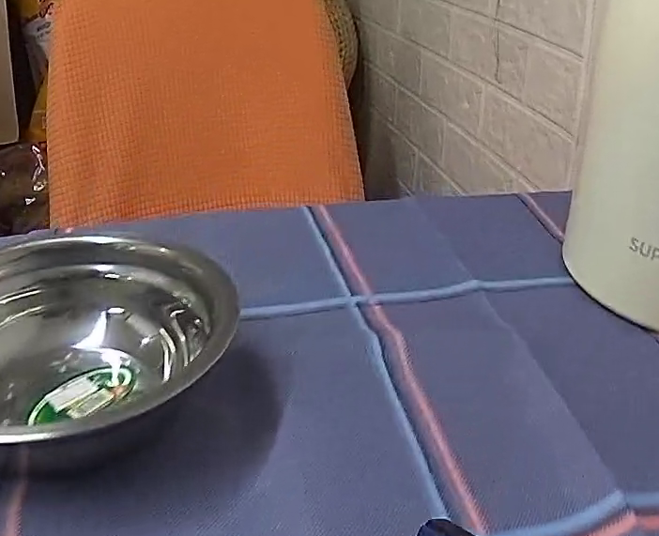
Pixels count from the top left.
Which of the spot at column 169, row 435 and the spot at column 283, row 370 is at the front, depth-wise? -> The spot at column 169, row 435.
Which of the spot at column 421, row 474 and the spot at column 42, row 436 is at the front, depth-wise? -> The spot at column 42, row 436.
Which of the spot at column 557, row 528 and the spot at column 462, row 4 is at the front, depth-wise? -> The spot at column 557, row 528.
